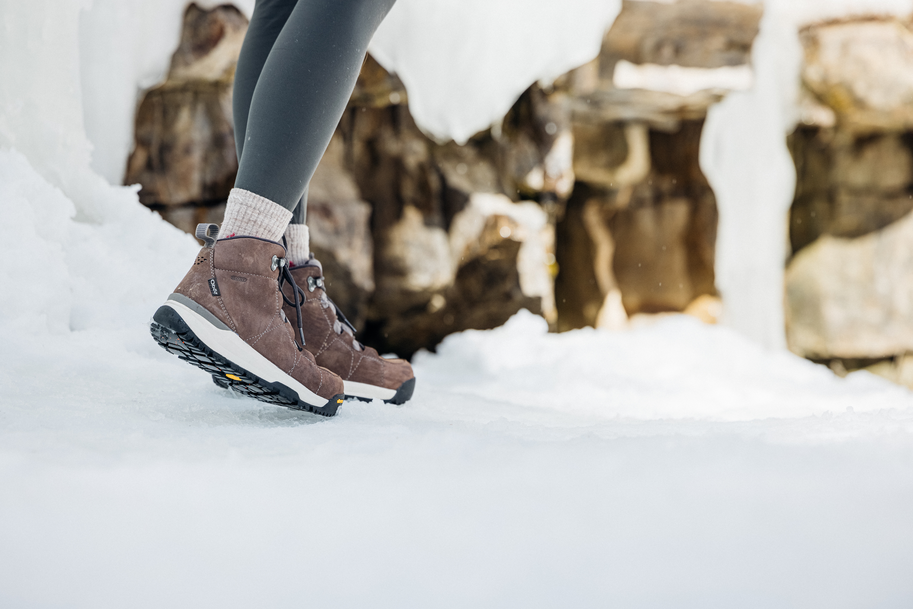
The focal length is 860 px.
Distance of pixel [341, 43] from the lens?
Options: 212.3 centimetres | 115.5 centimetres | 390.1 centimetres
115.5 centimetres

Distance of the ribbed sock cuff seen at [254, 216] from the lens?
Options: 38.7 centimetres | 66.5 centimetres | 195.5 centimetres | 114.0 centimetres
114.0 centimetres

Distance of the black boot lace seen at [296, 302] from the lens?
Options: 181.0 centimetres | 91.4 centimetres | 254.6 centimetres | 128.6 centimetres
128.6 centimetres

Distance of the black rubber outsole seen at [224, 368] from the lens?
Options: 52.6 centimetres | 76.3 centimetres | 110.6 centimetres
110.6 centimetres

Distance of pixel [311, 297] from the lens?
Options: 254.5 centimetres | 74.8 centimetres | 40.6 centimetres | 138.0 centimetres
138.0 centimetres

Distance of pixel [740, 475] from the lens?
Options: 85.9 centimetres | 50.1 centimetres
85.9 centimetres

